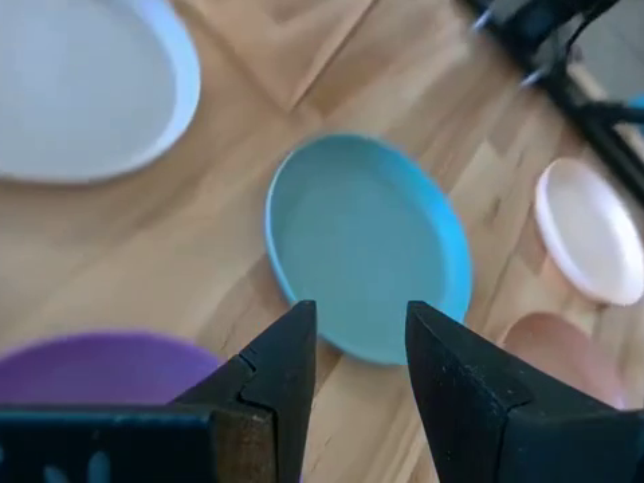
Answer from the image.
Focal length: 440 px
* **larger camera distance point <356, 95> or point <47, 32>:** point <356, 95>
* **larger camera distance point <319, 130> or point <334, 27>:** point <334, 27>
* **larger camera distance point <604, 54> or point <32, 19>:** point <604, 54>
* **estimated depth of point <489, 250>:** 42.3 centimeters
